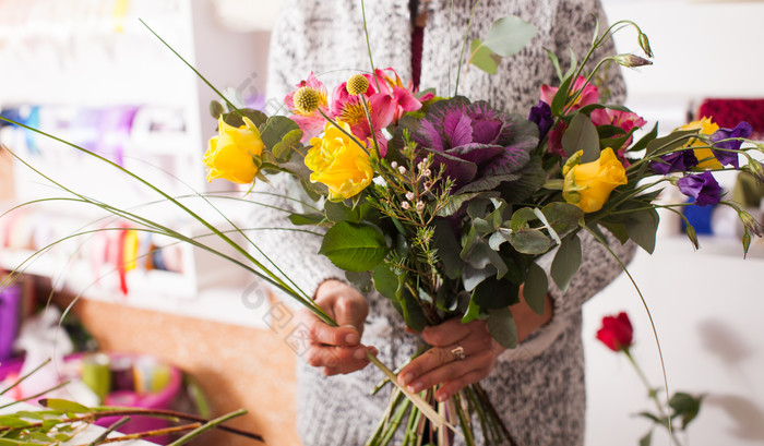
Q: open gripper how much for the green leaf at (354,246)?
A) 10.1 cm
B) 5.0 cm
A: B)
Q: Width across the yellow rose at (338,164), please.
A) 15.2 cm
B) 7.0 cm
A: B)
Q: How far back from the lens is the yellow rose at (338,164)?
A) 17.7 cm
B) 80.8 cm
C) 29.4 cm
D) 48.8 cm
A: B)
